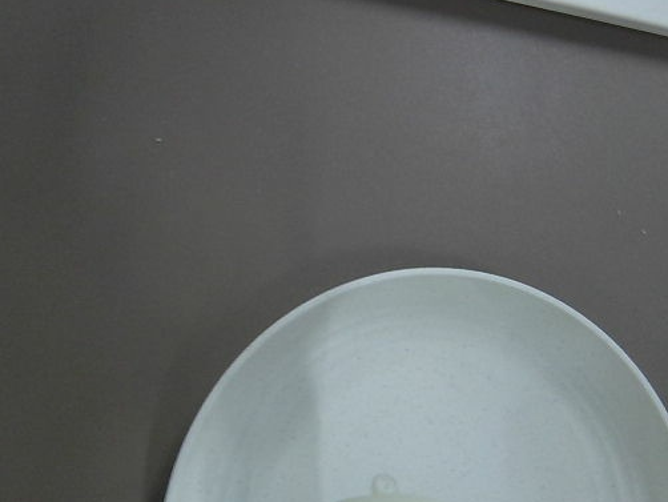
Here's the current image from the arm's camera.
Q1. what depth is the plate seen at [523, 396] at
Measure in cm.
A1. around 24.7 centimetres

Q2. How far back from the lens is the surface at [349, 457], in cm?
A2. around 23.8 centimetres

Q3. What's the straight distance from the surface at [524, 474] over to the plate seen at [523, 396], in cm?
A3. around 3.1 centimetres

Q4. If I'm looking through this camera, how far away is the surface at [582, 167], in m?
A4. around 0.286 metres

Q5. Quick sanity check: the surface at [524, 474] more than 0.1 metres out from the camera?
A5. yes

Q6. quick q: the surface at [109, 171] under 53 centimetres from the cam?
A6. yes

